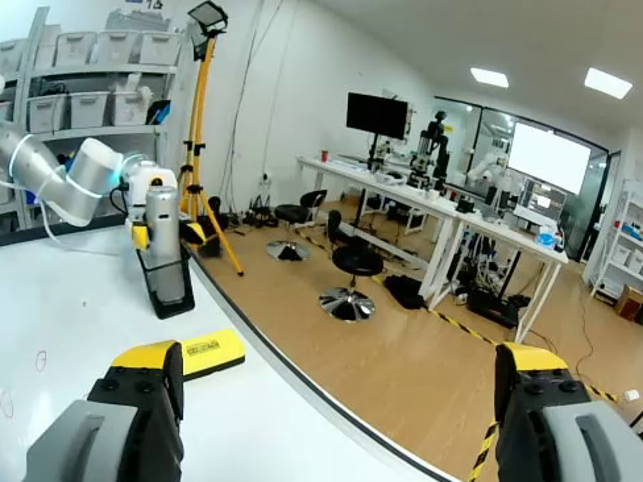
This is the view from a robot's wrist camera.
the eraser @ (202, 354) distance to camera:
0.31 meters
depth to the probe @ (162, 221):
0.35 meters
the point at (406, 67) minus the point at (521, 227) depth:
2.42 meters
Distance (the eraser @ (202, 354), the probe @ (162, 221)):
0.19 meters
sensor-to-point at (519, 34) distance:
1.78 meters
